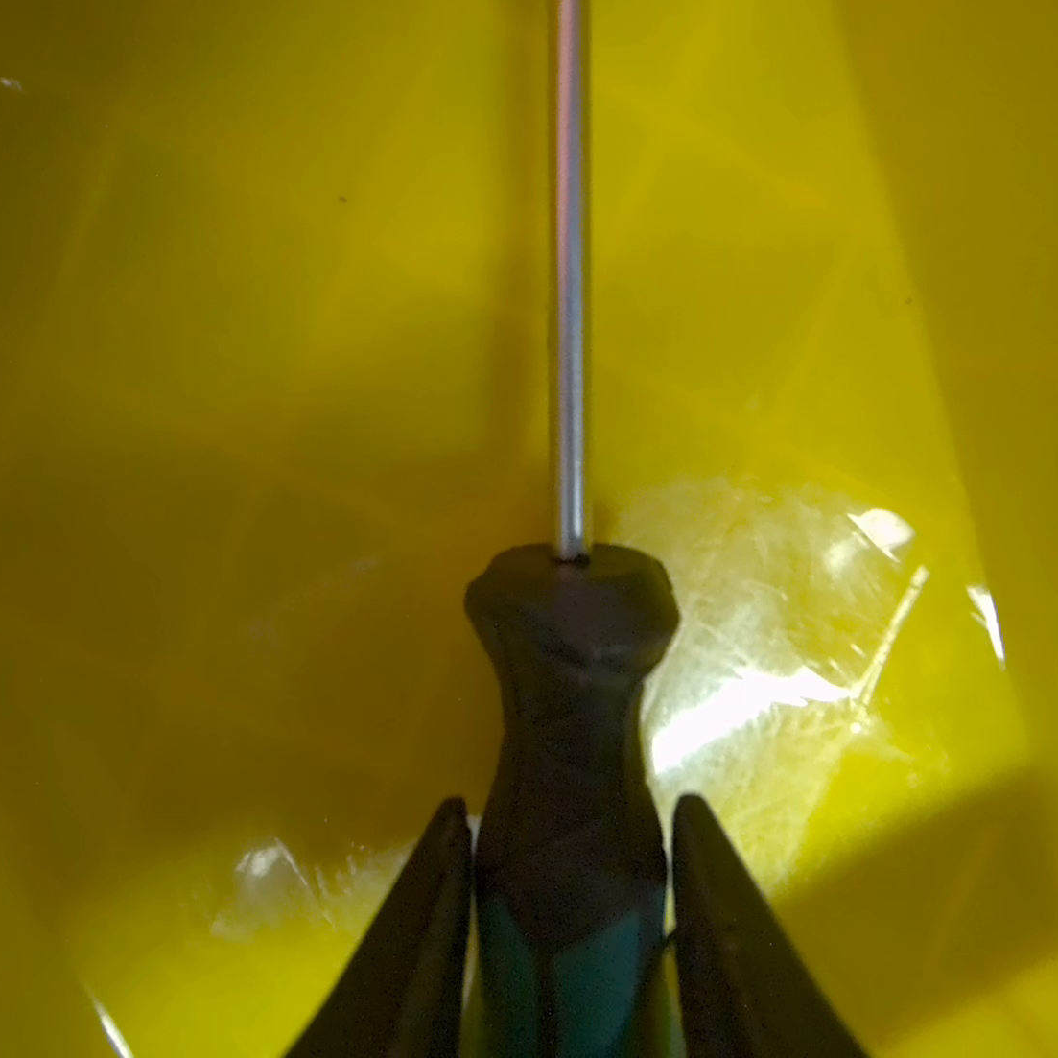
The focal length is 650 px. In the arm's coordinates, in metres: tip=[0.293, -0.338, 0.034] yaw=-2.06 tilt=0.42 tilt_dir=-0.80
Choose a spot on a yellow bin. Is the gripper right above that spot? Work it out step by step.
Yellow bin: at (1048, 252)
Spot straight below the gripper: (574, 834)
Gap right in the picture ≈ 0.053 m
Gap up in the picture ≈ 0.076 m
Picture right, in the arm's axes = (cos(yaw), sin(yaw)) = (cos(-2.06), sin(-2.06)) = (-0.470, -0.883)
Picture up, in the arm's axes = (-sin(yaw), cos(yaw)) = (0.883, -0.470)
Move = gap right × picture right + gap up × picture up = 0.053 × (-0.470, -0.883) + 0.076 × (0.883, -0.470) = (0.042, -0.083) m
Target = tip + move = (0.293, -0.338) + (0.042, -0.083) = (0.335, -0.421) m
Length of the move = √(0.042² + (-0.083)²) = 0.093 m
Lined up (within 0.02 m)? 0.093 ≥ 0.02, so no
